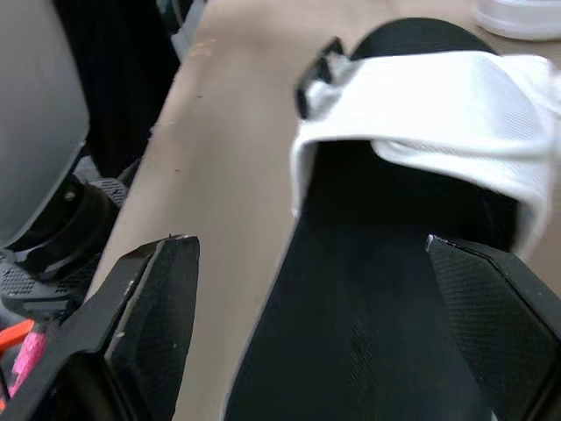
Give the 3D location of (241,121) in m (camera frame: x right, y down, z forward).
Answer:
(-0.026, -0.060, 0.225)

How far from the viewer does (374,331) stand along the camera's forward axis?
0.12 m

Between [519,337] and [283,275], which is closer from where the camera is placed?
[519,337]

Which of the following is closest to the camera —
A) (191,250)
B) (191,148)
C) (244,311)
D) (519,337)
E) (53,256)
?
(519,337)

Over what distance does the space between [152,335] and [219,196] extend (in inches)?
5.01

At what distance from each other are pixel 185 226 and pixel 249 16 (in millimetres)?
232

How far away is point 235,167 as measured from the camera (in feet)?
0.65

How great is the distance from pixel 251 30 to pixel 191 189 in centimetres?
18.0

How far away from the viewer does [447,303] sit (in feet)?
0.30

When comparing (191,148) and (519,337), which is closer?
(519,337)

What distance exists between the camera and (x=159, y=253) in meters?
0.08

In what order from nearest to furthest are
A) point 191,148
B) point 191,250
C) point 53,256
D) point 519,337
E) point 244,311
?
point 519,337, point 191,250, point 244,311, point 191,148, point 53,256

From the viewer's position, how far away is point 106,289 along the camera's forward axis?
2.55 inches

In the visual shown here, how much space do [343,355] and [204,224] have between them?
3.74 inches

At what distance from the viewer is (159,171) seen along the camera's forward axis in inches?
8.17

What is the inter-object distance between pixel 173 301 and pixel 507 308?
2.74 inches

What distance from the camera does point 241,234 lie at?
0.17 metres

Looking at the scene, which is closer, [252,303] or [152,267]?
[152,267]

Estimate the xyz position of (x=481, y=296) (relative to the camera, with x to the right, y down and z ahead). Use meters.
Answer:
(0.044, 0.018, 0.076)

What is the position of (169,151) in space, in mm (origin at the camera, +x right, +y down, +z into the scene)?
(-71, -39, 217)

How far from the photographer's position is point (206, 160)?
0.681ft

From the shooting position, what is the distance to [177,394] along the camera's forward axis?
7.4cm

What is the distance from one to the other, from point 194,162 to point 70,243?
166mm
